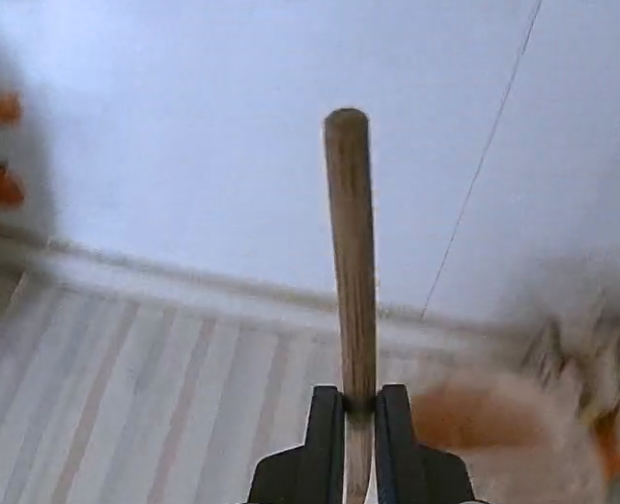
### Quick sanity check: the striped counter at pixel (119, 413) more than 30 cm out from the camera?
Yes

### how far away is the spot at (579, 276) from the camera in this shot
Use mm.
474 mm.

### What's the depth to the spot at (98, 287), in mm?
Around 590 mm.

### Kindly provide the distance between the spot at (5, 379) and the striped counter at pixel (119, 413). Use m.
Roughly 0.122 m.

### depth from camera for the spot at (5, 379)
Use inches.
Roughly 19.9 in from the viewpoint.

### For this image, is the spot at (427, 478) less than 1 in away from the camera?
No

